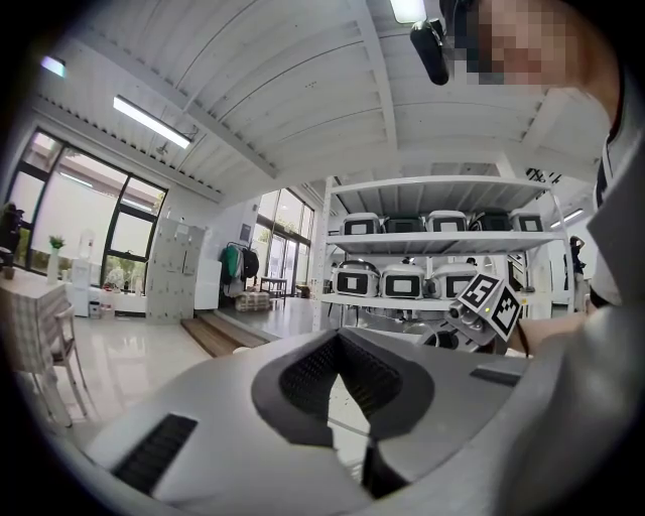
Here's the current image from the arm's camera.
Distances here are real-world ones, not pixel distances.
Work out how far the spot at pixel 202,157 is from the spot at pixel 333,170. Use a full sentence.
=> The distance from the spot at pixel 202,157 to the spot at pixel 333,170 is 2.14 m.
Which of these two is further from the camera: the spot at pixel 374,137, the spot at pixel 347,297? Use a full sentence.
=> Of the spot at pixel 374,137 and the spot at pixel 347,297, the one with the larger depth is the spot at pixel 374,137.
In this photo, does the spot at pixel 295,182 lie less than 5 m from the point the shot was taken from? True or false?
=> true
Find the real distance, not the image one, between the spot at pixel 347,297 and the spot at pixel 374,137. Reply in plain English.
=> Straight-line distance, the spot at pixel 347,297 to the spot at pixel 374,137: 1.86 m.
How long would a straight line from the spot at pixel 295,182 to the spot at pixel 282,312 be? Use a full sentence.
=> The spot at pixel 295,182 and the spot at pixel 282,312 are 2.51 m apart.
